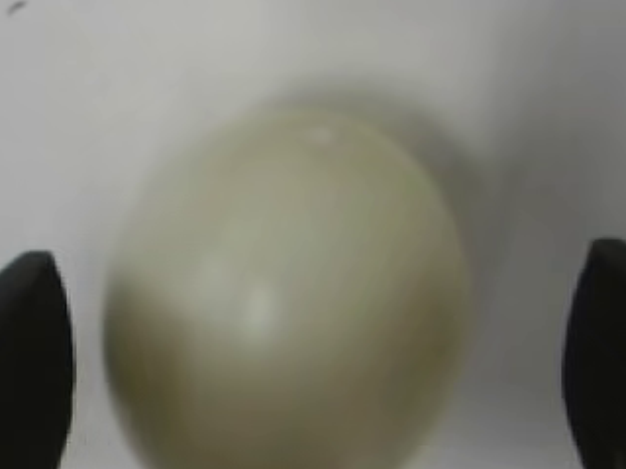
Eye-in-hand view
From the viewpoint of this photo, point (46, 395) is 11.3 centimeters away.
In camera coordinates, point (617, 450) has a depth of 10.9 centimeters.
The photo places point (212, 89) at a depth of 13.7 centimeters.
The z-distance from the camera to point (568, 295) is 14.6 centimeters.
Along the camera's viewing axis, point (40, 395) is 11.1 centimeters out.
